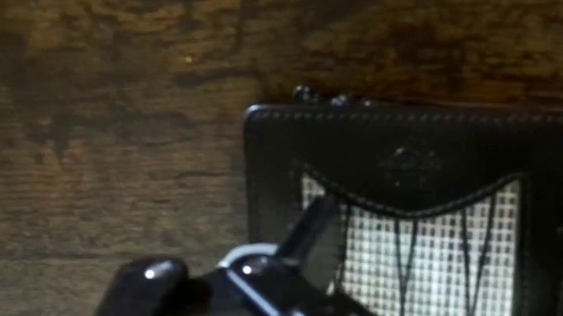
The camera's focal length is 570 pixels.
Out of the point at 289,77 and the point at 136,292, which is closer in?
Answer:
The point at 136,292
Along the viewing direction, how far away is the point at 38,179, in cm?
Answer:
Around 18.8 cm
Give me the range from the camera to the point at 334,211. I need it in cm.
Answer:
Around 14.6 cm
